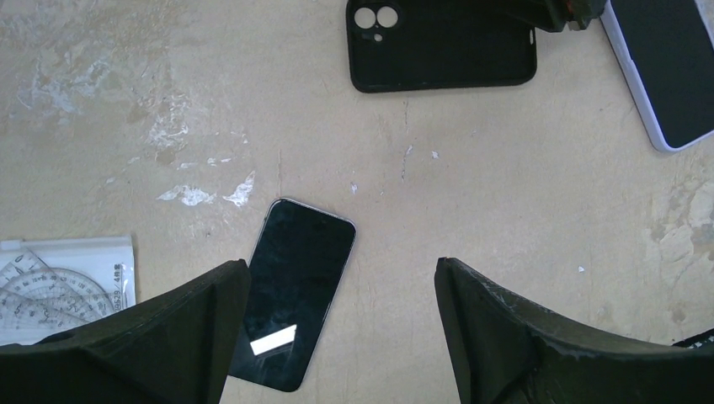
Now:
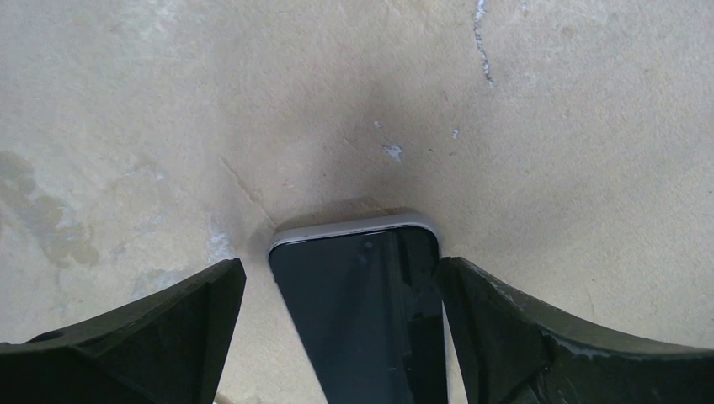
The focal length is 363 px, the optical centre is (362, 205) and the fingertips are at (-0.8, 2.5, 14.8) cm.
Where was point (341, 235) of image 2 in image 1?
[314, 209]
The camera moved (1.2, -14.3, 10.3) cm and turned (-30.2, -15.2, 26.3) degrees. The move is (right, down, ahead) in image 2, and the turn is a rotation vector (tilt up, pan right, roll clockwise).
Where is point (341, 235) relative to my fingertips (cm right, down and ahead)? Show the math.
Match in image 1: (314, 209)
Lens distortion: small
Corrected for the turn = (314, 209) rotated by (30.2, 15.2, -26.3) degrees = (369, 7)
Shift in y = 7 − 235 = -228 px
Pixels from centre = 7 − 205 = -198 px
Depth = (focal length × move down − pixels from centre × move ahead) ÷ shift = (363 × (-14.3) − (-198) × 10.3) ÷ (-228) = (-5190.9 − (-2039.4)) ÷ (-228) = -3151.5 ÷ (-228) = 13.8 cm
Right of the camera = (x − centre x) × depth ÷ focal length = (341 − 362) × 13.8 ÷ 363 = -0.8 cm
Down from the camera = (y − centre y) × depth ÷ focal length = (235 − 205) × 13.8 ÷ 363 = 1.1 cm
Offset = (right, down, depth) − fingertips = (-0.8, 1.1, 13.8) − (-0.8, 2.5, 14.8) = (0.0, -1.4, -1.0) cm
Is that point where the fingertips would close? maybe
